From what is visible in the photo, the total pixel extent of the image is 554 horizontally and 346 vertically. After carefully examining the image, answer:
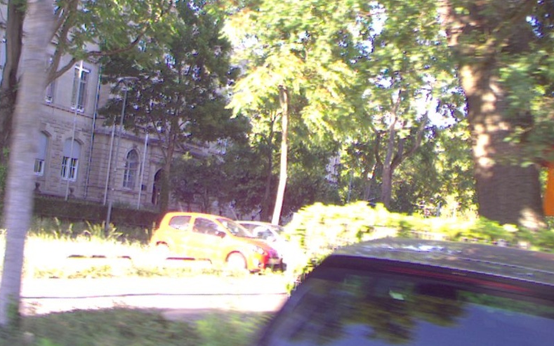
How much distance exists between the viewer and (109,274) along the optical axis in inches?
499

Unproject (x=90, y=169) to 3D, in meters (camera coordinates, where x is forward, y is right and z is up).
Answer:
(49.30, -13.51, 0.21)

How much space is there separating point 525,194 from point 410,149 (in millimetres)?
27116

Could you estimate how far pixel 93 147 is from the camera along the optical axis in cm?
4942

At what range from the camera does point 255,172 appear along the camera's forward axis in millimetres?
47258

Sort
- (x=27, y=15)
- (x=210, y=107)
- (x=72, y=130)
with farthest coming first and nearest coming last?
1. (x=72, y=130)
2. (x=210, y=107)
3. (x=27, y=15)

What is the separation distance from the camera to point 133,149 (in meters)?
51.0

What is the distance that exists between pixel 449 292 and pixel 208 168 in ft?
145

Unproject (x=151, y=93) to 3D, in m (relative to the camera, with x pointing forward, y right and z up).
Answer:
(33.86, -6.18, 3.68)

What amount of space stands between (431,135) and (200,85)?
55.1ft

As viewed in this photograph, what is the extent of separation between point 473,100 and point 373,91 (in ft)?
5.27

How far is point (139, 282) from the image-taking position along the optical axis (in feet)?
40.7

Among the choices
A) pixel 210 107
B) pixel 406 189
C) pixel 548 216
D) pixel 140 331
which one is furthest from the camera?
pixel 406 189

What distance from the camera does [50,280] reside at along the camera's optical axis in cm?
1121

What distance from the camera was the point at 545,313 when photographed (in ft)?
7.02

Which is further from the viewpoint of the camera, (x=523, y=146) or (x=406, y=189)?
(x=406, y=189)

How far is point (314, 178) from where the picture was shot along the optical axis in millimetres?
52210

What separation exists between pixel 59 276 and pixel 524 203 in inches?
302

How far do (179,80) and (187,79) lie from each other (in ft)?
6.62

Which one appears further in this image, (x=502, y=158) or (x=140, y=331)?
(x=502, y=158)

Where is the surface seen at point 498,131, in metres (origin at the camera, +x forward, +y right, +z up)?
(11.24, 3.46, 0.61)

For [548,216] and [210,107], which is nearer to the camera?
[548,216]

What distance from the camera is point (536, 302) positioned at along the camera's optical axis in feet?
7.13
